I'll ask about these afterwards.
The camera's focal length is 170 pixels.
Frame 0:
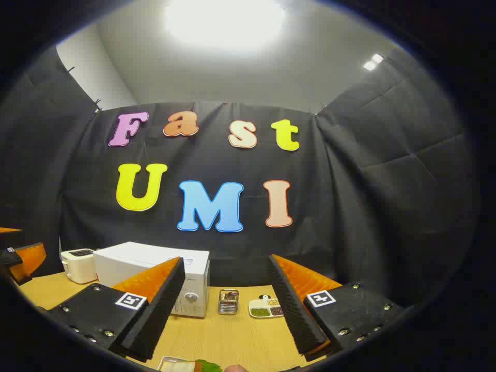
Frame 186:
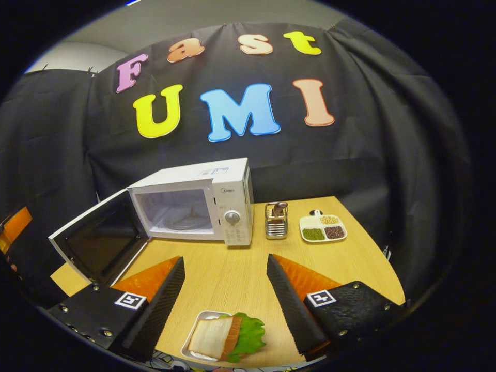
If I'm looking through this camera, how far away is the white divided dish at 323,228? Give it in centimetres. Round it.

51 centimetres

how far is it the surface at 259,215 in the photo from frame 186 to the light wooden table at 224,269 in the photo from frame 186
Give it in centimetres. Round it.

33 centimetres

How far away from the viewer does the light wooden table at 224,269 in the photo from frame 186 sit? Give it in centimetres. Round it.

39 centimetres

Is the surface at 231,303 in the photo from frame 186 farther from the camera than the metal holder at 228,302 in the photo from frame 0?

no

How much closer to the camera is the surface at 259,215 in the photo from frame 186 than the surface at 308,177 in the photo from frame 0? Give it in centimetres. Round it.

31 centimetres

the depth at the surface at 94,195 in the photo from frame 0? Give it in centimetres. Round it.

69 centimetres

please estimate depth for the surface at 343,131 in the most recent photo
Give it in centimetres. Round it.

69 centimetres

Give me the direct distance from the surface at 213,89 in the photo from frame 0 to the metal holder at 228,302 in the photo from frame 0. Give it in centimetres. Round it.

262 centimetres

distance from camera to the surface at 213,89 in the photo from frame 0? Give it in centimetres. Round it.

201 centimetres

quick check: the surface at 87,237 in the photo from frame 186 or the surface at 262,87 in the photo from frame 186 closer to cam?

the surface at 87,237 in the photo from frame 186

